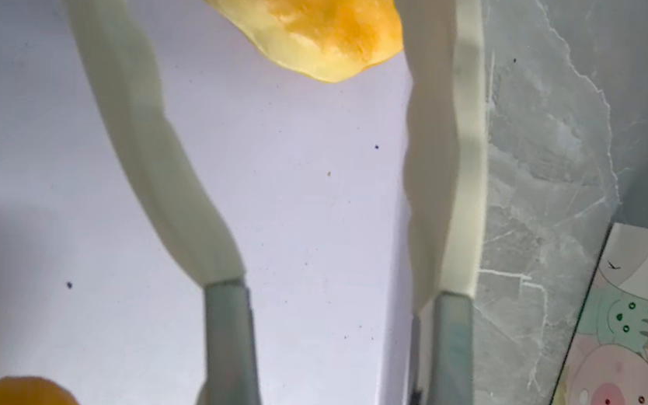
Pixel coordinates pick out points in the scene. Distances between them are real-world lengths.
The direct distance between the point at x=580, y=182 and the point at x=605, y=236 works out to 47 millimetres.
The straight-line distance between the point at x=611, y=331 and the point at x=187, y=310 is 248 millimetres.
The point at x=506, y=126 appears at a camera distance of 256 millimetres.
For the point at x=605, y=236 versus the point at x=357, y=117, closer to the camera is the point at x=357, y=117.
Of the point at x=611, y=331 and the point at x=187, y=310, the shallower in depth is the point at x=187, y=310.
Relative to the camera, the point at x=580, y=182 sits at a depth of 294 millimetres.
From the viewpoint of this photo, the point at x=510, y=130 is 257 millimetres away.
